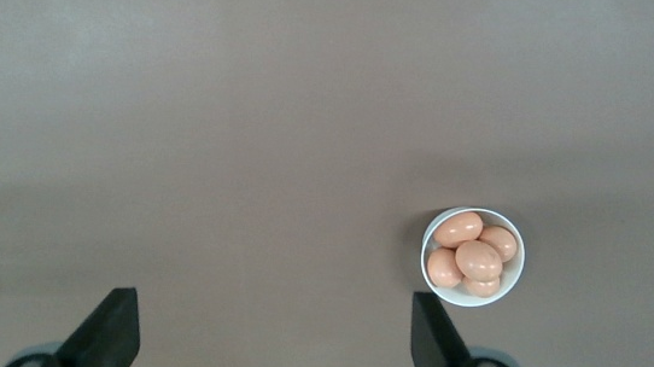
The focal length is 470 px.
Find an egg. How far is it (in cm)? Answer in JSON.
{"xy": [463, 226], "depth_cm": 53.5}
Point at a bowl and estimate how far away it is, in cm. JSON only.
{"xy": [455, 295], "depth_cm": 53.9}
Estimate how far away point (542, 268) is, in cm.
57.7
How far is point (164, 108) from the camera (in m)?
0.564
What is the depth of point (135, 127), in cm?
56.8
